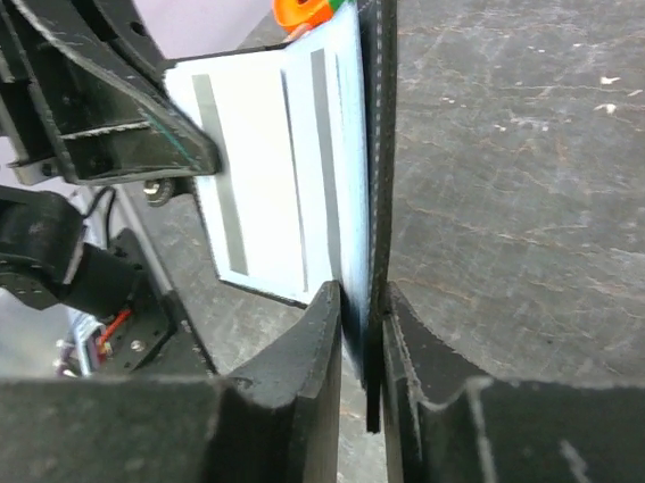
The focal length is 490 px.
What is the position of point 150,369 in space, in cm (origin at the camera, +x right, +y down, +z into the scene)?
(-15.2, 11.5, 45.6)

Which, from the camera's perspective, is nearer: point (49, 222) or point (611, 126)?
point (611, 126)

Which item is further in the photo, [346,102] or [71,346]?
[71,346]

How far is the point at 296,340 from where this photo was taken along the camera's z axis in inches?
3.87

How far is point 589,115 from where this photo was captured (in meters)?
0.311

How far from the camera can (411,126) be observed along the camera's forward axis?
0.408m

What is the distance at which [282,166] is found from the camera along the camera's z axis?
192mm

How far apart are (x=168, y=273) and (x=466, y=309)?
32.8cm

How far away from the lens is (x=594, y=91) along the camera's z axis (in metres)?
0.318

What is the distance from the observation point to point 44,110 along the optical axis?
0.230 meters

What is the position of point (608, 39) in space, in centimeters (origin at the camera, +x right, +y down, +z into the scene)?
(20.4, -14.5, 33.0)

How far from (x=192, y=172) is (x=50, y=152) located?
83 millimetres

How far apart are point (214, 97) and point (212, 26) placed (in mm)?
606

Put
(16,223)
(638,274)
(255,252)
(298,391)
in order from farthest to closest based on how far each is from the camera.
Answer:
1. (16,223)
2. (638,274)
3. (255,252)
4. (298,391)

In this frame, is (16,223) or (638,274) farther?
(16,223)

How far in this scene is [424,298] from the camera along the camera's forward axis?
0.323 metres

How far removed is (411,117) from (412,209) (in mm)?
95

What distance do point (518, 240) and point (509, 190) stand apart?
40 millimetres

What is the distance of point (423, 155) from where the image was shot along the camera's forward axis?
0.384 meters

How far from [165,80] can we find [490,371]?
22.4 cm

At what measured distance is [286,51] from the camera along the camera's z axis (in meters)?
0.171

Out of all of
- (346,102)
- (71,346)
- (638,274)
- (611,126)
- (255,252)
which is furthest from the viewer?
(71,346)

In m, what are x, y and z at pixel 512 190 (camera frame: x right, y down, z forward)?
(0.129, -0.034, 0.321)
